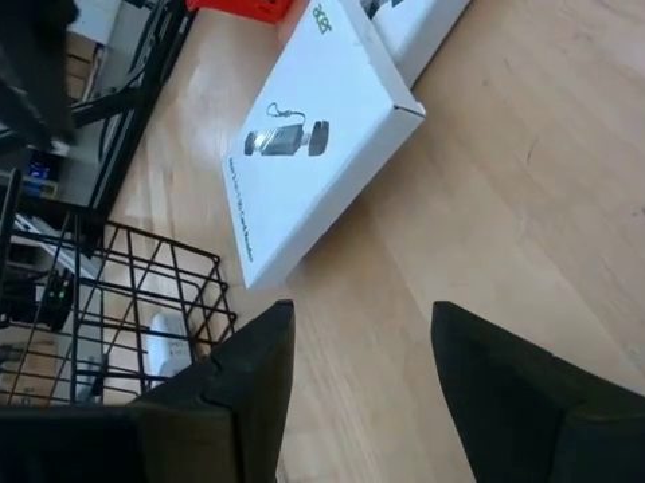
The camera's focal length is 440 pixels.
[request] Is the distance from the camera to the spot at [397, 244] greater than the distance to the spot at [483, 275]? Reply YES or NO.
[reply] YES.
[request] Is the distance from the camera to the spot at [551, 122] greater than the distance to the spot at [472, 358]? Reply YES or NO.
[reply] YES.
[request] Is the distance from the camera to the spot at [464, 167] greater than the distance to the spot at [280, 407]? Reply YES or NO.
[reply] YES.
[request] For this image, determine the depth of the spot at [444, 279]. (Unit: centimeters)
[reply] Approximately 15.3 centimetres.
